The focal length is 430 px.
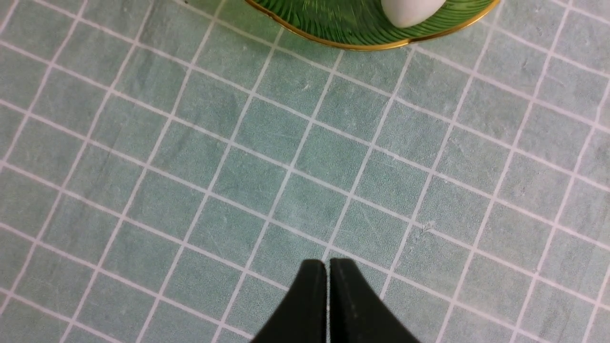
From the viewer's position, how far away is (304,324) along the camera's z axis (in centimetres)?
8.2

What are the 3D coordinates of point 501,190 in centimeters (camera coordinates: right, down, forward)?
(13.7, 0.8, 31.8)

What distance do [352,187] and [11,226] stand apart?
246 millimetres

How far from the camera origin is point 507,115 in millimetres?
324

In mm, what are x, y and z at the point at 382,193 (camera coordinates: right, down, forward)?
(50, 11, 317)

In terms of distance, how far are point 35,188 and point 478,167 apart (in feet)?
1.05

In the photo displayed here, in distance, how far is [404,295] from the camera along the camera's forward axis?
1.018 ft

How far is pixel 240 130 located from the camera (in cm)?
31.7

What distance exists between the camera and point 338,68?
0.32 m

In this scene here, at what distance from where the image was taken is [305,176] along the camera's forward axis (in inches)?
12.46

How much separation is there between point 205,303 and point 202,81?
0.16 meters

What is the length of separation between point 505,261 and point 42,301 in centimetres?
33.0

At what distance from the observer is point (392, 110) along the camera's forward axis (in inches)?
12.65

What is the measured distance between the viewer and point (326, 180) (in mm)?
317

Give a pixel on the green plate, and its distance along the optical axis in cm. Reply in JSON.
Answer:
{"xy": [361, 45], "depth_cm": 28.6}
